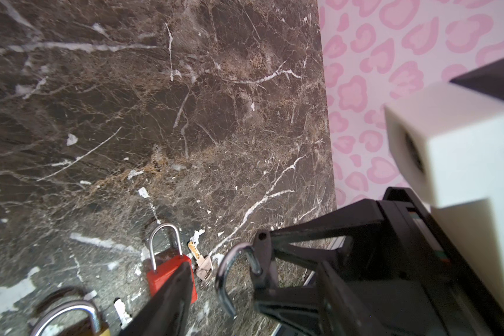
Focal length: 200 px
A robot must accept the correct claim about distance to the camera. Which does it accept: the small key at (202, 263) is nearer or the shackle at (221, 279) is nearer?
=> the shackle is nearer
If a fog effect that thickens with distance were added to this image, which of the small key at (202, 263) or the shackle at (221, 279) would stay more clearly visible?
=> the shackle
